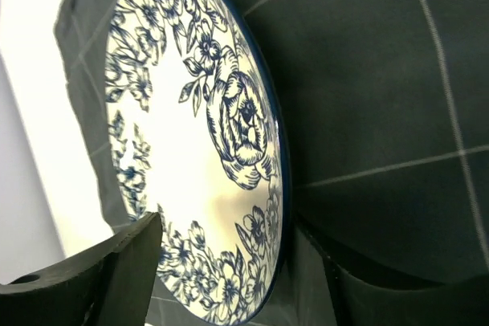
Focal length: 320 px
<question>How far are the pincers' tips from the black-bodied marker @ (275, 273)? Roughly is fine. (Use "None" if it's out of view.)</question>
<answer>None</answer>
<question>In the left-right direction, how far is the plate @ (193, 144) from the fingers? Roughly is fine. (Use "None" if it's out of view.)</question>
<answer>The left/right displacement of the plate @ (193, 144) relative to the tool tip is 20 millimeters left.</answer>
